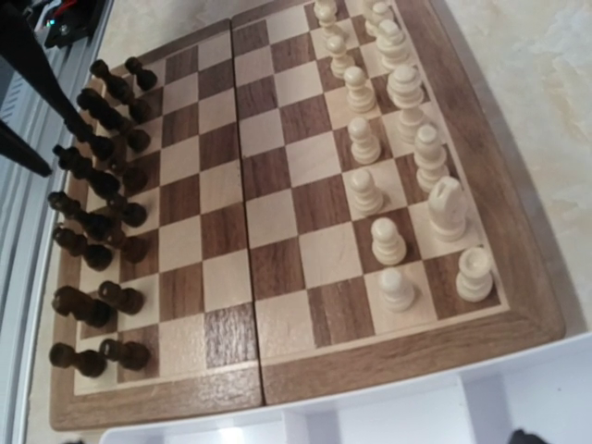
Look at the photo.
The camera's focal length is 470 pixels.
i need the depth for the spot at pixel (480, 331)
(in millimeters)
The spot at pixel (480, 331) sits about 199 millimeters away.

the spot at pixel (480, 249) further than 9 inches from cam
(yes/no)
no

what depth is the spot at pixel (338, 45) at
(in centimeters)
About 27 centimeters from the camera.

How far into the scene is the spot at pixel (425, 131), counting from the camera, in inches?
8 inches, roughly.

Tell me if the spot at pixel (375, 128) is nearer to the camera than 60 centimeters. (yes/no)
yes

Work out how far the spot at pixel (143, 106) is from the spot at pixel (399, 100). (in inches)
It's about 8 inches.

